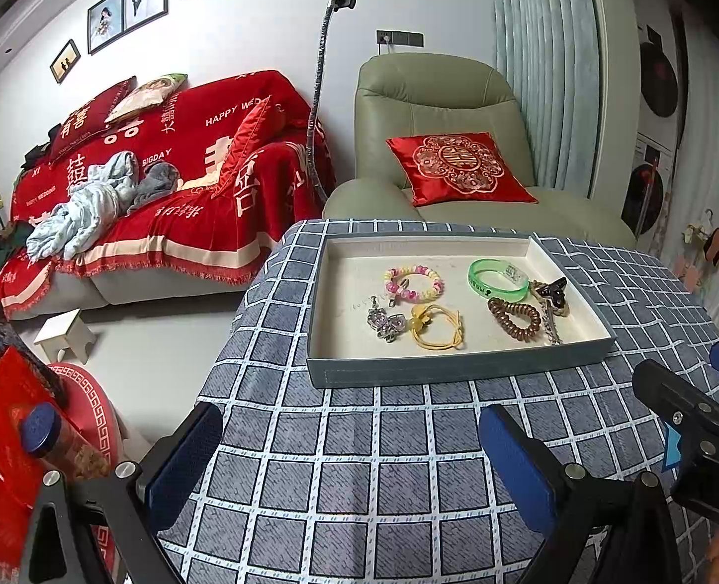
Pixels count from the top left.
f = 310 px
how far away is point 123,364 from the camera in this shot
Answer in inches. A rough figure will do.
Around 38 inches
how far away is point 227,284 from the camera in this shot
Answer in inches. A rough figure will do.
Around 40 inches
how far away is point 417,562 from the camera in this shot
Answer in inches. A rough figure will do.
Around 5 inches
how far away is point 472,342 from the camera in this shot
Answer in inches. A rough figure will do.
Around 11 inches
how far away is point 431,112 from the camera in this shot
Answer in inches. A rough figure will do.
Around 43 inches
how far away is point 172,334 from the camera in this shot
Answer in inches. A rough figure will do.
Around 43 inches
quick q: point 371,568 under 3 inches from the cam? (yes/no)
No
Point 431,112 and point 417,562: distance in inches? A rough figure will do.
Around 53 inches
